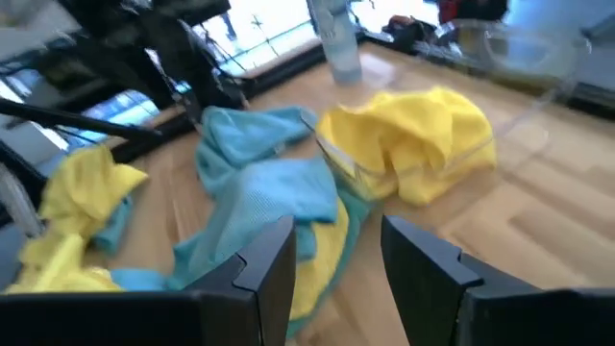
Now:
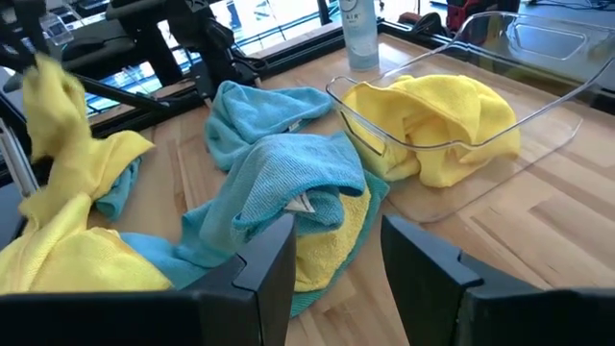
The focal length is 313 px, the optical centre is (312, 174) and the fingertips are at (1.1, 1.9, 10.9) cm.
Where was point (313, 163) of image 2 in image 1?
[285, 196]
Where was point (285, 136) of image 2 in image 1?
[263, 166]
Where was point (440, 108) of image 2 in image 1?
[411, 127]
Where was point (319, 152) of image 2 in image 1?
[293, 182]
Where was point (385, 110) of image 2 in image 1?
[360, 132]
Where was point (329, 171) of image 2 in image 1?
[299, 204]
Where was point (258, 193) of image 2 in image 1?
[230, 232]
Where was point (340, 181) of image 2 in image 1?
[310, 213]
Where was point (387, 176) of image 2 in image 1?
[367, 197]
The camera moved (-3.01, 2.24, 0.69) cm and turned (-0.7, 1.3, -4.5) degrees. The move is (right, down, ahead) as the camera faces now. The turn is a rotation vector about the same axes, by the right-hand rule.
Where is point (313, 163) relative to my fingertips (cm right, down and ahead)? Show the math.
In image 1: (285, 196)
Lens distortion: small
Without the rotation = (285, 196) rotated by (0.7, -1.3, 4.5) degrees = (276, 190)
Parallax in x = 276 - 313 = -37 px
Pixels from centre = 276 - 312 = -36 px
Depth = (focal length * move right - pixels from centre * move ahead) / parallax = (313 * (-3.01) - (-36) * 0.69) / (-37) = (-942.13 - (-24.84)) / (-37) = -917.29 / (-37) = 24.8 cm
Right of the camera = (x - centre x) * depth / focal length = (313 - 312) * 24.8 / 313 = 0.1 cm
Down from the camera = (y - centre y) * depth / focal length = (163 - 174) * 24.8 / 313 = -0.9 cm
Offset = (right, down, depth) - fingertips = (0.1, -0.9, 24.8) - (1.1, 1.9, 10.9) = (-1.0, -2.8, 13.9) cm
Between the fingers? no
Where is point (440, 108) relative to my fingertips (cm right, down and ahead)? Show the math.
In image 1: (411, 127)
Lens distortion: small
Without the rotation = (411, 127) rotated by (0.7, -1.3, 4.5) degrees = (407, 131)
Parallax in x = 407 - 440 = -33 px
Pixels from centre = 407 - 312 = 95 px
Depth = (focal length * move right - pixels from centre * move ahead) / parallax = (313 * (-3.01) - 95 * 0.69) / (-33) = (-942.13 - 65.55) / (-33) = -1007.68 / (-33) = 30.5 cm
Right of the camera = (x - centre x) * depth / focal length = (440 - 312) * 30.5 / 313 = 12.5 cm
Down from the camera = (y - centre y) * depth / focal length = (108 - 174) * 30.5 / 313 = -6.4 cm
Offset = (right, down, depth) - fingertips = (12.5, -6.4, 30.5) - (1.1, 1.9, 10.9) = (11.4, -8.3, 19.6) cm
Between the fingers? no
